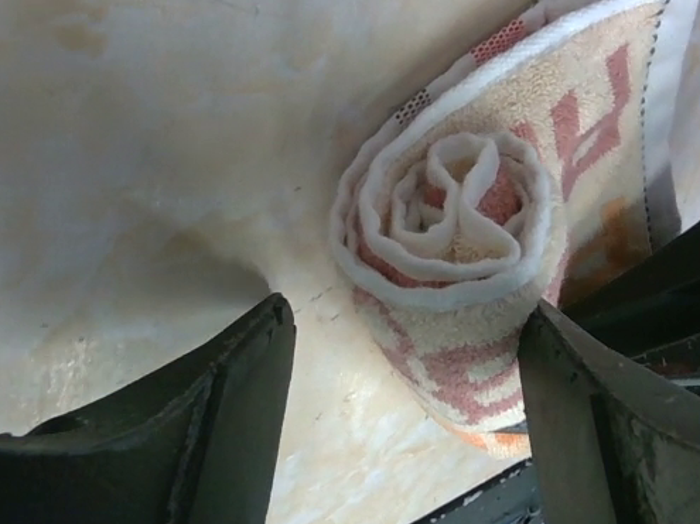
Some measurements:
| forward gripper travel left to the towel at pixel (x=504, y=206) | 0.8 centimeters |
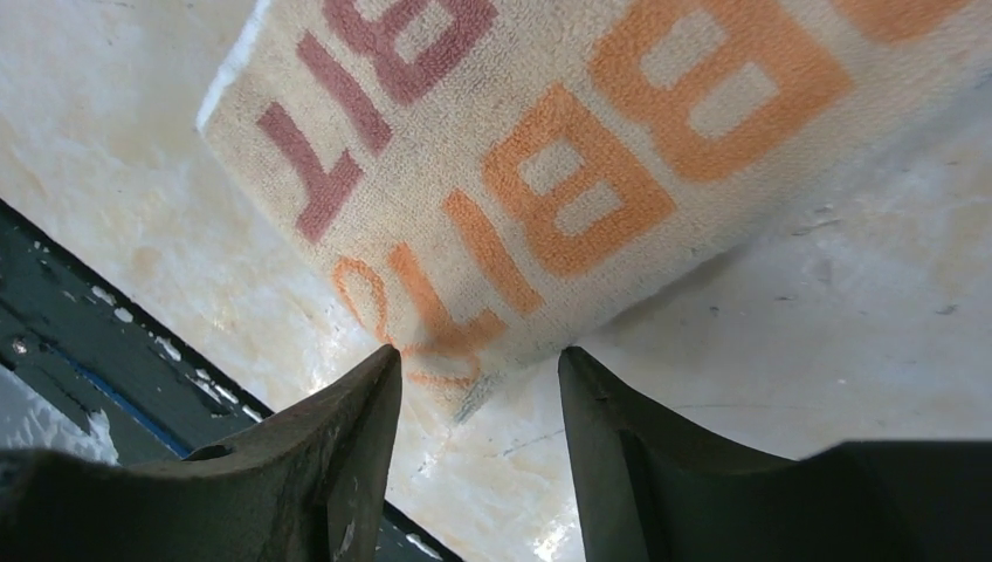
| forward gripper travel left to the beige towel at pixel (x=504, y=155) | 3.1 centimeters |
